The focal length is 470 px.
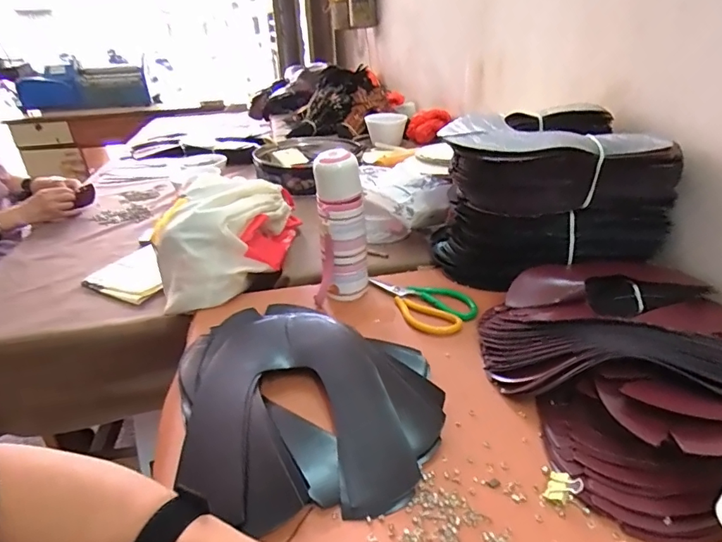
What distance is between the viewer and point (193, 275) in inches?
27.01

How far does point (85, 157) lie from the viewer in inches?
87.55

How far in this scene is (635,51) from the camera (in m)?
0.704

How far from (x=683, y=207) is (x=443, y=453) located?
1.601 feet

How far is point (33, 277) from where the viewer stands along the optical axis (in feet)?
3.061

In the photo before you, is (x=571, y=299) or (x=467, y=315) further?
(x=467, y=315)

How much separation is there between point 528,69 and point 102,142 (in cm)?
201.6

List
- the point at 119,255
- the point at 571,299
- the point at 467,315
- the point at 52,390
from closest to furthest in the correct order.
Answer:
the point at 571,299, the point at 467,315, the point at 52,390, the point at 119,255

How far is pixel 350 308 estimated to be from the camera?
694 mm

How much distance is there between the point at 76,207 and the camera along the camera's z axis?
1188mm

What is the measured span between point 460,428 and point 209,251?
426 millimetres

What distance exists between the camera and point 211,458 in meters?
0.450

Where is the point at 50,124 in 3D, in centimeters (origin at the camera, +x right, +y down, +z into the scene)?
(-141.0, -66.7, 218.8)

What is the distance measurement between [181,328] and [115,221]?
52.0cm

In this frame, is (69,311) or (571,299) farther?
(69,311)

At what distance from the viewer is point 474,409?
50.8cm

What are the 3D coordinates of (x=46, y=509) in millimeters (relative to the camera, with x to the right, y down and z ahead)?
(-182, 138, 278)

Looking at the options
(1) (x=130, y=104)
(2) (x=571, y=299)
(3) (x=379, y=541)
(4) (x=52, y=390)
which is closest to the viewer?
(3) (x=379, y=541)

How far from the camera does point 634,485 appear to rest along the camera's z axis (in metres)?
0.409

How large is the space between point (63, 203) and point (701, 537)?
1.327m

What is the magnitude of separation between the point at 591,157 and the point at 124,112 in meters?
2.159

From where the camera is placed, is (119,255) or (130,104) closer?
(119,255)

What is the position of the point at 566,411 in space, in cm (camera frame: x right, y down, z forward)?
(20.7, 14.2, 47.6)
